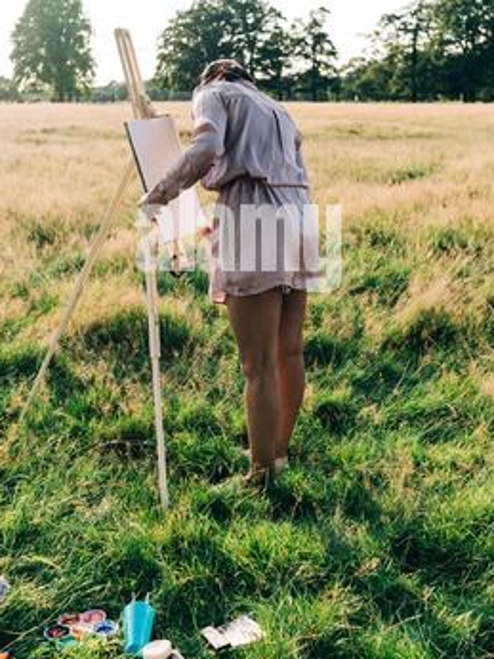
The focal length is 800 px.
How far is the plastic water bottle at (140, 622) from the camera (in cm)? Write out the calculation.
Edges: (134, 597), (134, 655)
Real span ≈ 21.9 cm
Span in pixels = 655 - 597 = 58 px
Distance = focal length * real span / span in pixels = 800 * 21.9 / 58 = 302.1 cm
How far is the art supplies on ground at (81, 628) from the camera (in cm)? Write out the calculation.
Edges: (43, 632), (118, 623)
Real span ≈ 28.4 cm
Span in pixels = sqrt((118 - 43)^2 + (632 - 623)^2) = 76 px
Distance = focal length * real span / span in pixels = 800 * 28.4 / 76 = 298.9 cm
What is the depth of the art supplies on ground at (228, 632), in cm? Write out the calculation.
Edges: (206, 642), (259, 625)
Real span ≈ 20.8 cm
Span in pixels = sqrt((259 - 206)^2 + (642 - 625)^2) = 56 px
Distance = focal length * real span / span in pixels = 800 * 20.8 / 56 = 297.1 cm
